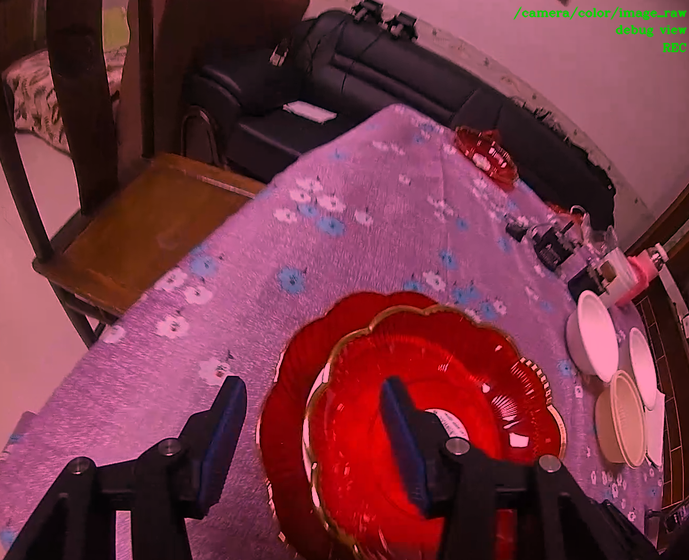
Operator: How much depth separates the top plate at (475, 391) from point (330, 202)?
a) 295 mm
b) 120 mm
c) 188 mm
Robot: b
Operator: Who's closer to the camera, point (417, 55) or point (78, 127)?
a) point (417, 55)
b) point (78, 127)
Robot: b
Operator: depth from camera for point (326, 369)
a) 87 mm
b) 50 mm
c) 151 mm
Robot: c
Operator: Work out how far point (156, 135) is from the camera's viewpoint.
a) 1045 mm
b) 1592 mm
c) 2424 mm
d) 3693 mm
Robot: a
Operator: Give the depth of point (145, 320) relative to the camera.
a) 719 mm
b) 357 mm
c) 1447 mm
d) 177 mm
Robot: d
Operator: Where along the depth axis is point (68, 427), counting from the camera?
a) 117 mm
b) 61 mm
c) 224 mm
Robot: a
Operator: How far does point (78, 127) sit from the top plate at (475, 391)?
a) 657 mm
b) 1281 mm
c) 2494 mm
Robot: a
